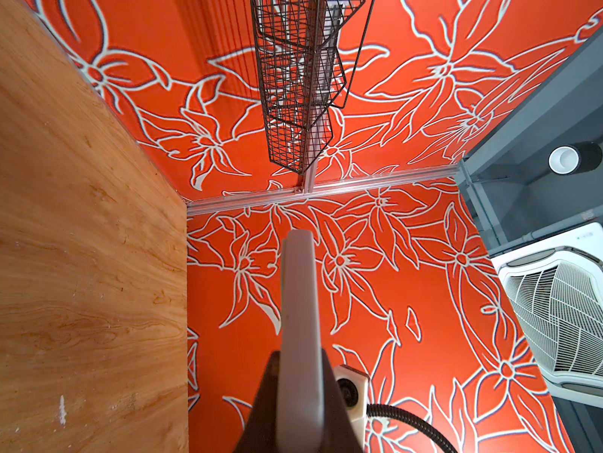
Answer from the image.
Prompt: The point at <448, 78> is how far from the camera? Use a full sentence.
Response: Measured from the camera, the point at <448, 78> is 55.0 centimetres away.

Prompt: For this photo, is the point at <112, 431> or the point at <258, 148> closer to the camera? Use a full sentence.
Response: From the camera's viewpoint, the closer of the point at <112, 431> and the point at <258, 148> is the point at <112, 431>.

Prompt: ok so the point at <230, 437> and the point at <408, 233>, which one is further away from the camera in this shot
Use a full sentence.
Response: Between the point at <230, 437> and the point at <408, 233>, the greater distance from the camera belongs to the point at <408, 233>.

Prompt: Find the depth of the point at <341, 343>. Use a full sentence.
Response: The point at <341, 343> sits 73.6 centimetres from the camera.

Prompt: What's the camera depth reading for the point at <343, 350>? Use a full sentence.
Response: Seen from the camera, the point at <343, 350> lies at a depth of 73.0 centimetres.

